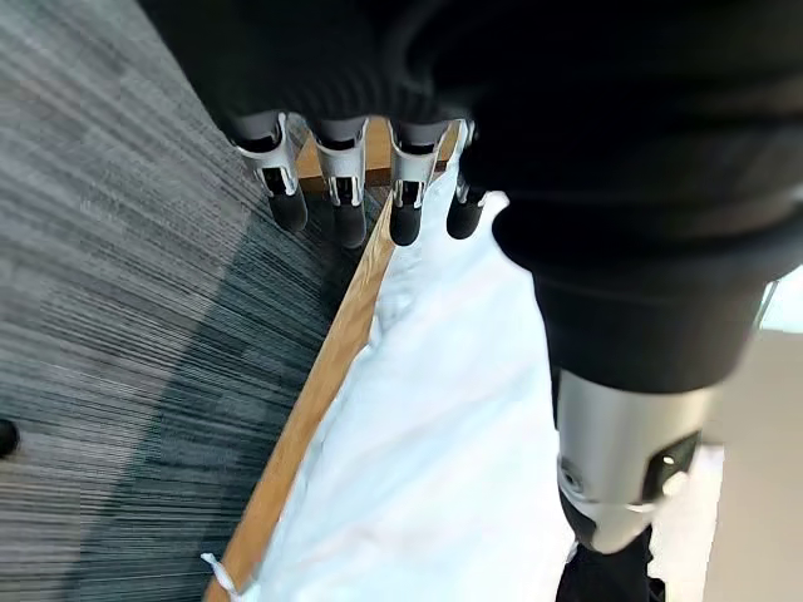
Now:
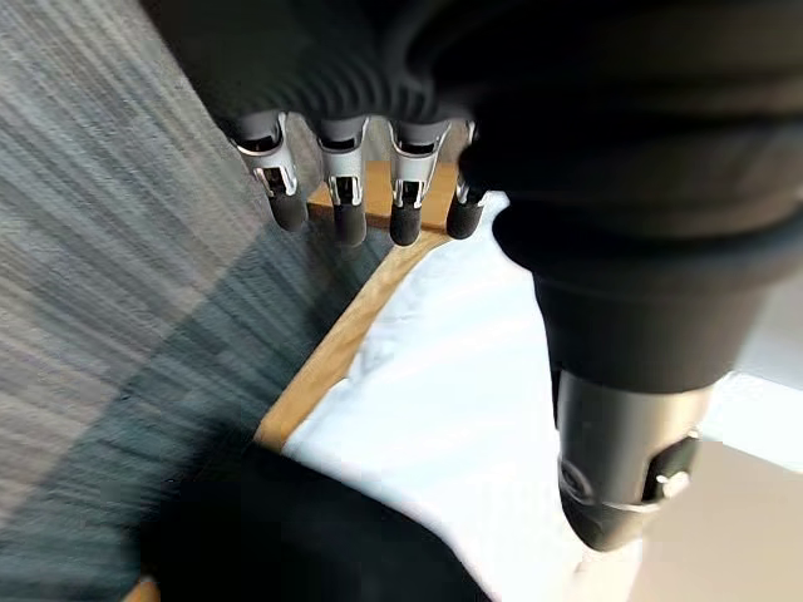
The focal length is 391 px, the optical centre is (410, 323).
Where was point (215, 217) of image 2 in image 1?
[198, 216]
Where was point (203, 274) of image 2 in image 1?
[204, 277]
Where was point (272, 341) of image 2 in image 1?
[292, 331]
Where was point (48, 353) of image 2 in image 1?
[72, 386]
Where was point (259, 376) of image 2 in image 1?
[288, 368]
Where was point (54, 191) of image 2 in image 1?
[29, 223]
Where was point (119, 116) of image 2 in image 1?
[71, 131]
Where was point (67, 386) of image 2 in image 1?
[100, 415]
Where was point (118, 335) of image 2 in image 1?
[136, 355]
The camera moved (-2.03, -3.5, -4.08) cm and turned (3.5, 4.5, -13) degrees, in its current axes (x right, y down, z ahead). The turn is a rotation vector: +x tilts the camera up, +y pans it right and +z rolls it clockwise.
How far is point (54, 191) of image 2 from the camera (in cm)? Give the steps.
Match in image 1: (29, 223)
Lens distortion: small
Corrected for the turn = (29, 223) rotated by (-3.5, -4.5, 13) degrees = (6, 150)
Disparity in x = 6 - 54 = -48 px
Pixels from centre = 6 - 410 = -404 px
Depth = (focal length × move right - pixels from centre × move ahead) / disparity = (391 × (-2.03) - (-404) × (-4.08)) / (-48) = (-793.73 - 1648.32) / (-48) = -2442.05 / (-48) = 50.9 cm
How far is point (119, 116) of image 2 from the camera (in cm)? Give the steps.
Match in image 1: (71, 131)
Lens distortion: small
Corrected for the turn = (71, 131) rotated by (-3.5, -4.5, 13) degrees = (80, 71)
Disparity in y = 71 - 116 = -45 px
Pixels from centre = 71 - 323 = -252 px
Depth = (focal length × move down - pixels from centre × move ahead) / disparity = (391 × (-3.5) - (-252) × (-4.08)) / (-45) = (-1368.5 - 1028.16) / (-45) = -2396.66 / (-45) = 53.3 cm
